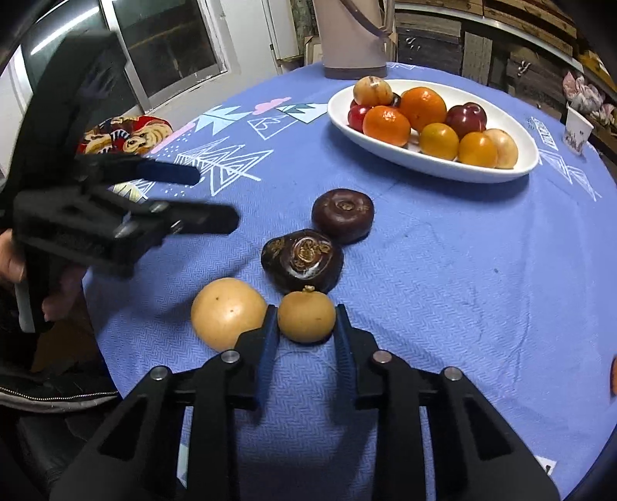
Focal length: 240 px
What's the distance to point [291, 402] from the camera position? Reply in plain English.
The depth is 4.0 inches.

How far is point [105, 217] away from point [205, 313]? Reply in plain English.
I get 2.7 inches.

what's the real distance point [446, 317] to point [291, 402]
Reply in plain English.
~3.8 inches

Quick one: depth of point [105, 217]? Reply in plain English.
It's 2.8 inches away.

